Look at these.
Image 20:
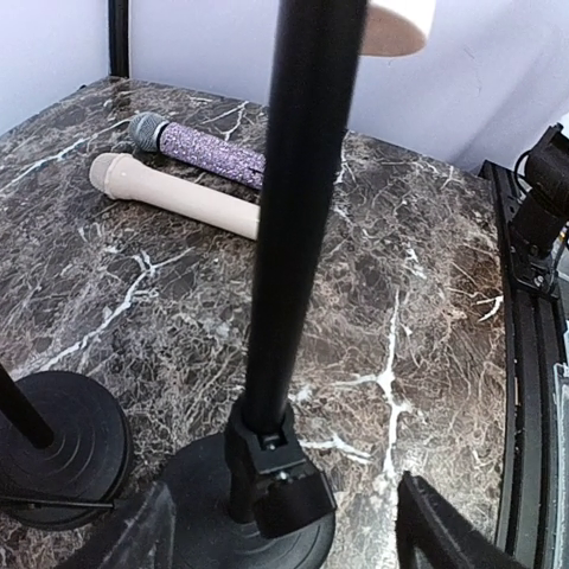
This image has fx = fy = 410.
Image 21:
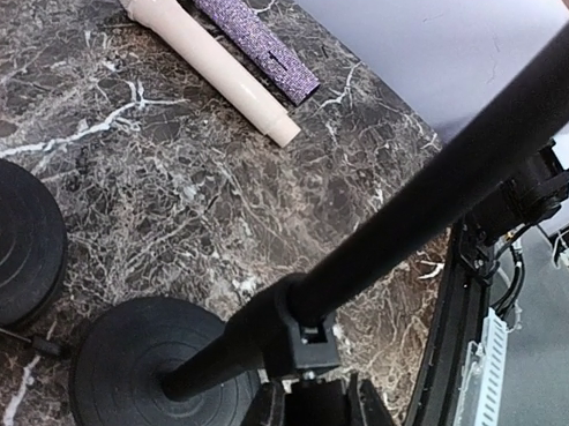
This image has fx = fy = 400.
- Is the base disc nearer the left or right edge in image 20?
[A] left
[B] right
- [A]
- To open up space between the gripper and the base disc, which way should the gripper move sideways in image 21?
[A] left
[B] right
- [B]
